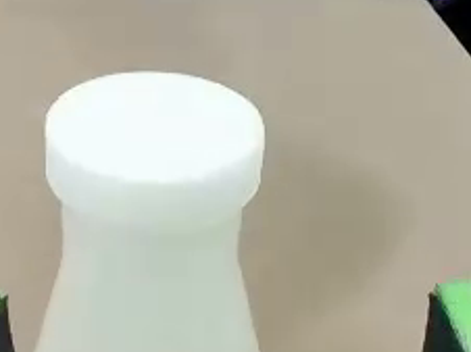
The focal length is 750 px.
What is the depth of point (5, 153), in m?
0.464
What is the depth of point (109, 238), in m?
0.163
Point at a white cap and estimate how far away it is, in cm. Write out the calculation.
Pixel: (144, 146)
Opposite edges: (46, 149), (263, 149)
Span in pixels = 263 - 46 = 217 px
Real span ~ 4.8 cm
Distance = focal length * real span / span in pixels = 750 * 4.8 / 217 = 16.6 cm
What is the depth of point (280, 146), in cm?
49.5
